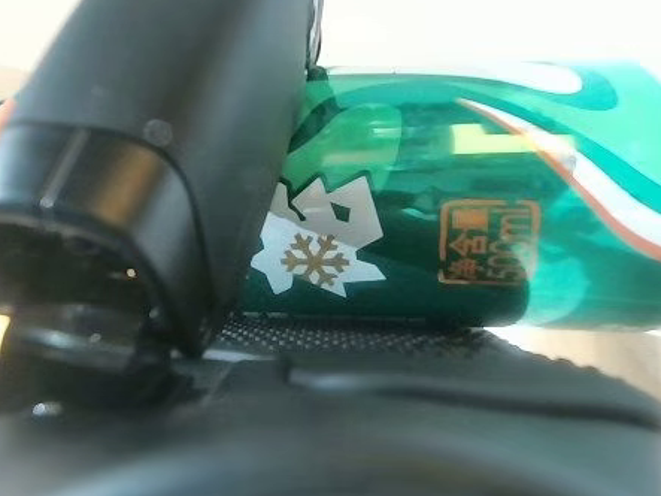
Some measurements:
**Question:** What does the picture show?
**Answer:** A shiny green drink container with a snowflake design and 500ml printed on it lies on its side by black gripper parts.

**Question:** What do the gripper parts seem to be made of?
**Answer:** They seem to be made of black plastic.

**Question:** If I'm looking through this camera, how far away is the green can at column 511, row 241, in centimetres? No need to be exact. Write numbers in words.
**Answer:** eight centimetres

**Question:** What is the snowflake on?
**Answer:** A jagged white shape

